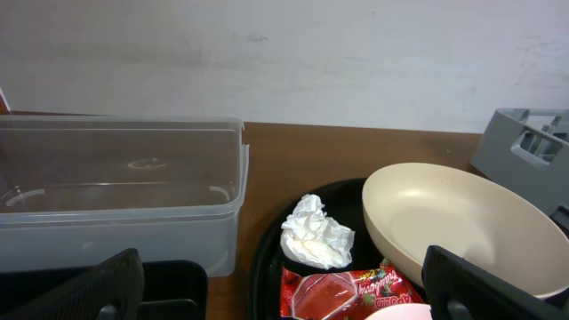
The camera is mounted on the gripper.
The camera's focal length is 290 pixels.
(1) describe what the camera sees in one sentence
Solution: A brown table against a pale wall holds a clear plastic bin, a grey plastic basket, and a round black tray with a crumpled white tissue, a red packet and a cream bowl, with dark gripper fingers at the lower edges.
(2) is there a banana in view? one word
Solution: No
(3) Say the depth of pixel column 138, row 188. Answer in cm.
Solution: 39 cm
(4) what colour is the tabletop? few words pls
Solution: Dark brown
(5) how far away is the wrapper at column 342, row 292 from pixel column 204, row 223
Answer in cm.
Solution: 13 cm
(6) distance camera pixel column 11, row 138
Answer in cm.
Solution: 35 cm
